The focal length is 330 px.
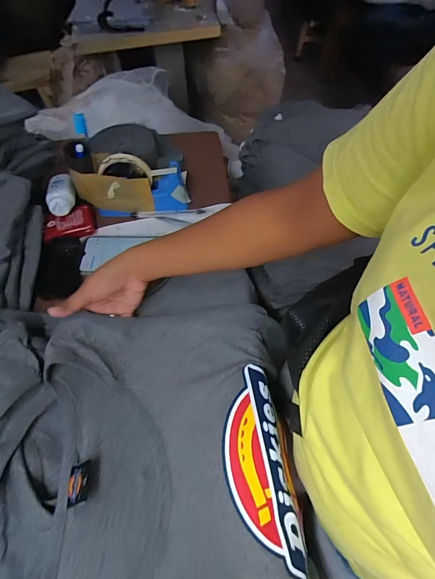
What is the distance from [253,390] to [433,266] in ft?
0.962

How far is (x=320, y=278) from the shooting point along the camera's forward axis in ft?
1.883

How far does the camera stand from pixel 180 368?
0.443 m

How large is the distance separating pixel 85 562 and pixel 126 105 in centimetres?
86.3

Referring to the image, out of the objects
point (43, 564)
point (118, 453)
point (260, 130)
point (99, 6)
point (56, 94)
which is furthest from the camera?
point (56, 94)

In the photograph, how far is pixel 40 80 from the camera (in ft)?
4.925

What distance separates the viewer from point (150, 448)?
39.2cm

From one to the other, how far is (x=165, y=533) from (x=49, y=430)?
0.186m

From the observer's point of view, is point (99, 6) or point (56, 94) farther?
point (56, 94)

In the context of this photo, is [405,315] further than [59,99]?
No

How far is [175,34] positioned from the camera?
1138 mm

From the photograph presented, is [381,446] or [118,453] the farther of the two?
[118,453]

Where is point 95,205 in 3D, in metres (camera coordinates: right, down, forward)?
(-0.219, -0.151, 0.585)

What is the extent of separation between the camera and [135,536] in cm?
33.9

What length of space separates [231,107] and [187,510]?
1332mm

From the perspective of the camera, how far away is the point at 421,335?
0.182m

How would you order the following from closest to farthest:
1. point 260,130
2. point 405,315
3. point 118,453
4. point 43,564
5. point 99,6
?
point 405,315, point 43,564, point 118,453, point 260,130, point 99,6

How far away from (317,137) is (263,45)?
656mm

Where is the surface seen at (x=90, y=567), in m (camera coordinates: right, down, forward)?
(-0.123, 0.268, 0.314)

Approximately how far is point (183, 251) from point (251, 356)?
175mm

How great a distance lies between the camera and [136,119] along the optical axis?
81.6 cm

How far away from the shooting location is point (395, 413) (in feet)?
0.615

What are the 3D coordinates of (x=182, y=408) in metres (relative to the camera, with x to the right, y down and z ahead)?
(-0.045, 0.152, 0.414)
